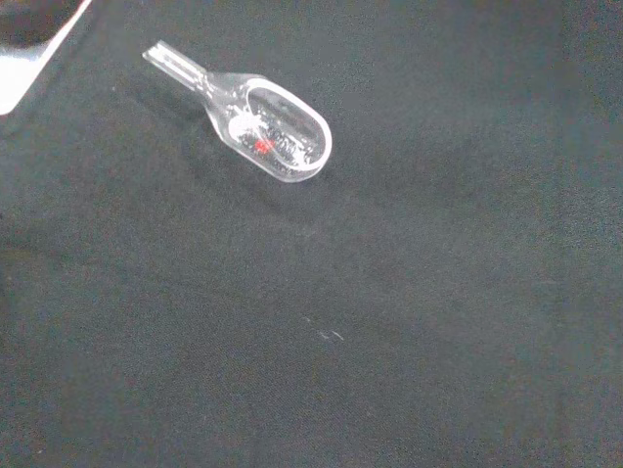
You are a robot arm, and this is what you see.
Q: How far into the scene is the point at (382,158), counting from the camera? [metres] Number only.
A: 0.299
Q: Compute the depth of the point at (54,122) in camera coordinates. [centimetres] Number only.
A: 28.3
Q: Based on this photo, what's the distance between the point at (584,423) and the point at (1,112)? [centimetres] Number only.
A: 29.2
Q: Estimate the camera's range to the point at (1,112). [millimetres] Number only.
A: 283
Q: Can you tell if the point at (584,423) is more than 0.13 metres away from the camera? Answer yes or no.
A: Yes
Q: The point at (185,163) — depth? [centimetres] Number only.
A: 28.2
